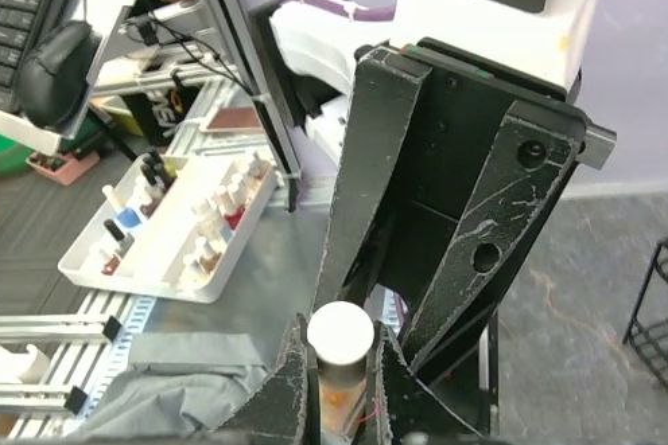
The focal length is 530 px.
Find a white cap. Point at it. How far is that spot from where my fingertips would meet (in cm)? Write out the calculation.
Where the fingertips would meet: at (348, 338), depth ≈ 14.9 cm
White cap: at (341, 334), depth ≈ 12.6 cm
Ahead = object depth - fingertip depth = 12.6 - 14.9 = -2.3 cm
Right of the fingertips ≈ -0.1 cm
Down from the fingertips ≈ -0.4 cm
Straight-line distance = sqrt(ahead^2 + right^2 + down^2) = sqrt((-2.3)^2 + (-0.1)^2 + (-0.4)^2) = 2.3 cm
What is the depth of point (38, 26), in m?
0.501
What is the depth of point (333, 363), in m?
0.112
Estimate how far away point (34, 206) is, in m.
2.491
